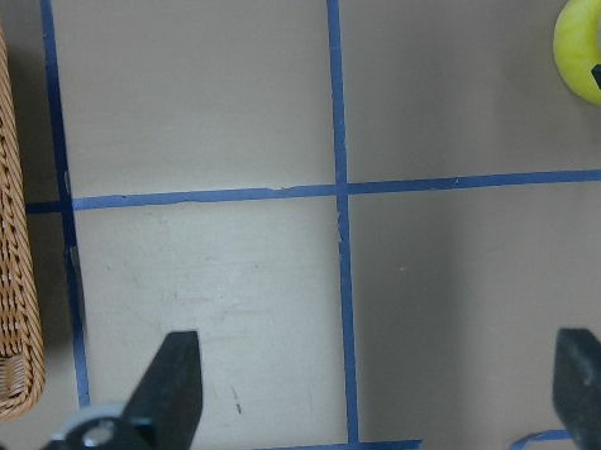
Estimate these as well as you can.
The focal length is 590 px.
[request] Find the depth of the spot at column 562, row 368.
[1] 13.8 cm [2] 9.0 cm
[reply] [1]
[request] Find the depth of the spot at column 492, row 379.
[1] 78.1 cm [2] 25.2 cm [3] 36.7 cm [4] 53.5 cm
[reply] [4]
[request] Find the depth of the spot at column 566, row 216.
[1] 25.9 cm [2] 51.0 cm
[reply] [2]
